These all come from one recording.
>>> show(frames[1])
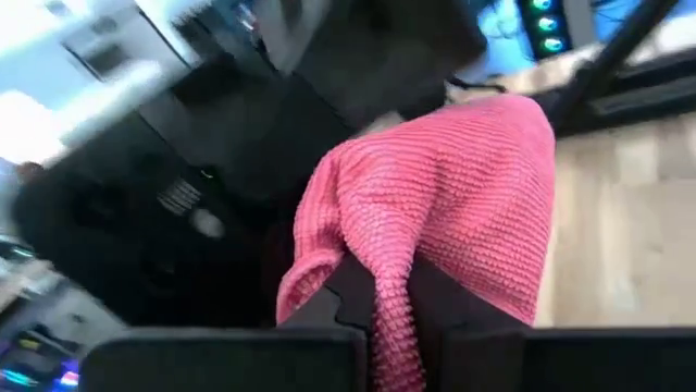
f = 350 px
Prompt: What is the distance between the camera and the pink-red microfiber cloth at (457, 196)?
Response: The range from the camera to the pink-red microfiber cloth at (457, 196) is 4.0 in.

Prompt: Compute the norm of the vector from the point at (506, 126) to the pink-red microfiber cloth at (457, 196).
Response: The distance from the point at (506, 126) to the pink-red microfiber cloth at (457, 196) is 1.2 in.

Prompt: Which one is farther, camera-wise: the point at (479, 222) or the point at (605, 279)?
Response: Of the two, the point at (479, 222) and the point at (605, 279), the farther is the point at (605, 279).

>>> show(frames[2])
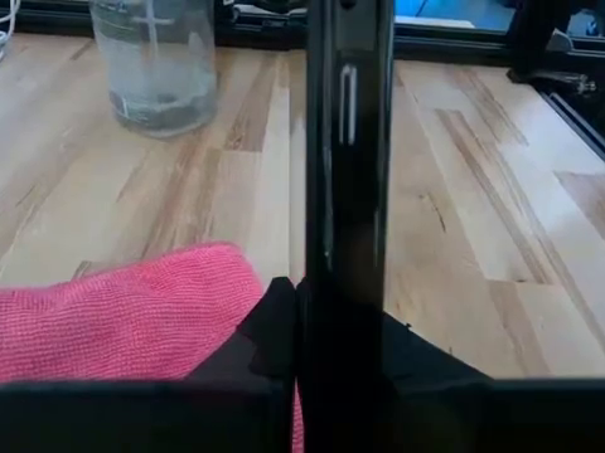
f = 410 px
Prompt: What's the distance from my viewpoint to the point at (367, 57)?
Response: The point at (367, 57) has a depth from the camera of 2.5 in.

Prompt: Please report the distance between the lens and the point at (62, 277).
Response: The distance from the camera to the point at (62, 277) is 8.4 in.

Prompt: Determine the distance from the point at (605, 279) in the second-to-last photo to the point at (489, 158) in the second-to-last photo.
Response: The point at (605, 279) in the second-to-last photo and the point at (489, 158) in the second-to-last photo sit about 5.9 in from each other.

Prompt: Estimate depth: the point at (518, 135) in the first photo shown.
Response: The depth of the point at (518, 135) in the first photo shown is 4.4 in.

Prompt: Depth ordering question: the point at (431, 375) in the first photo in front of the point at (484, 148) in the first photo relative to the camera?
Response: Yes

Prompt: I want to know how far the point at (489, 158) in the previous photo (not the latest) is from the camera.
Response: The z-distance from the camera to the point at (489, 158) in the previous photo (not the latest) is 4.1 in.

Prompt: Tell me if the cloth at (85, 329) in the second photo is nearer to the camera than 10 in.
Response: Yes

